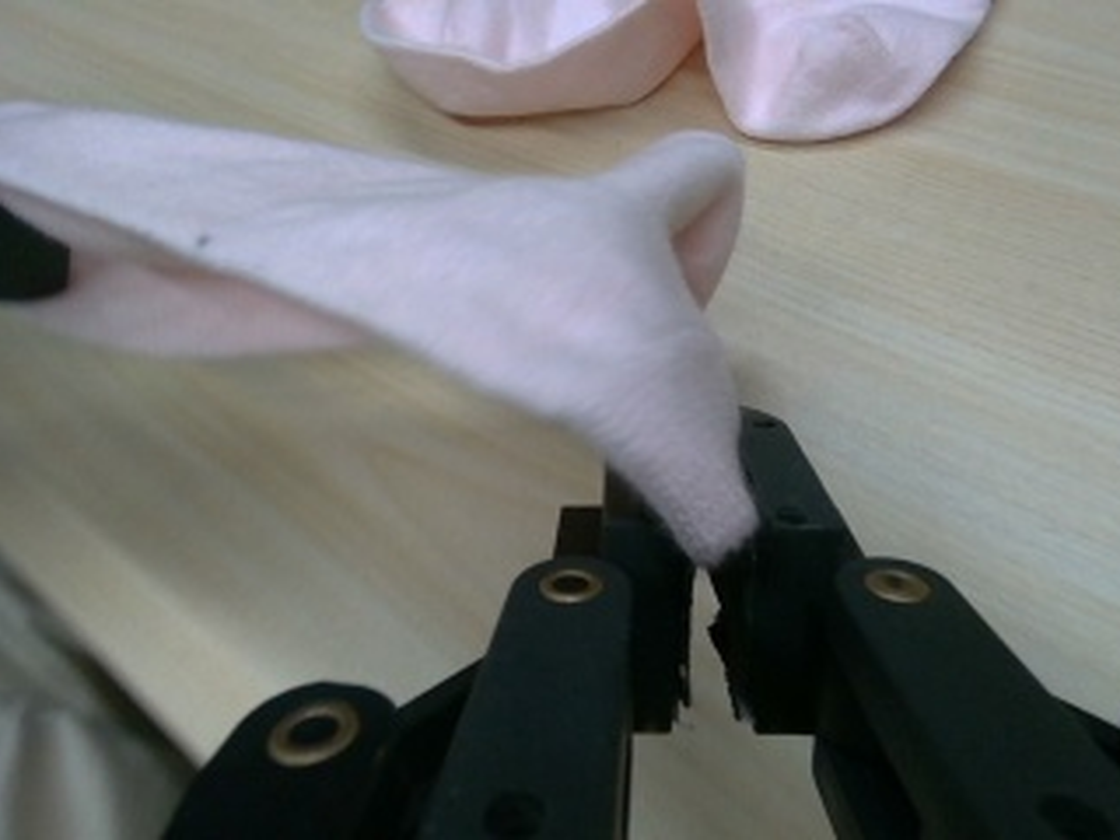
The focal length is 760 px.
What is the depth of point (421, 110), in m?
0.22
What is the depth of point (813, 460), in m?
0.14
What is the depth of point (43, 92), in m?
0.27
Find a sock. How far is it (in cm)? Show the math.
Location: (824, 64)
Edges: (712, 70), (939, 70)
Size in pixels = 939 - 712 = 227 px
Physical size: about 5.2 cm
Distance = focal length * physical size / size in pixels = 760 * 5.2 / 227 = 17.4 cm
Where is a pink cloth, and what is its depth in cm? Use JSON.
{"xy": [264, 243], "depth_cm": 9.2}
